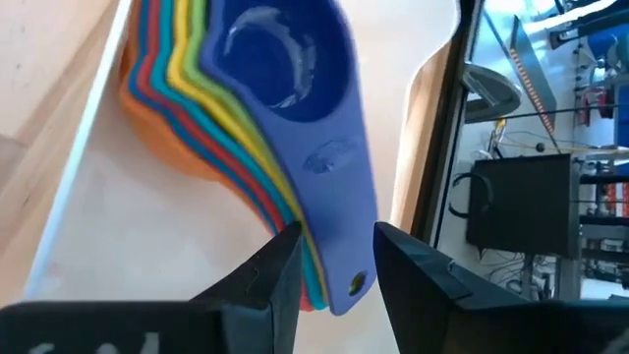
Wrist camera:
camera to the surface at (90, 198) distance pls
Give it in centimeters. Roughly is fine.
13

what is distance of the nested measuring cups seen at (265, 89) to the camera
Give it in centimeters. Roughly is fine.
11

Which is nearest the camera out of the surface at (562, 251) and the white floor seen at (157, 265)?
white floor seen at (157, 265)

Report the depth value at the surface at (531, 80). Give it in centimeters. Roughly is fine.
323

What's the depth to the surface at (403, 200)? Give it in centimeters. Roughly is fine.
26

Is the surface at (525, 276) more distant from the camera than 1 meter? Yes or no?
yes

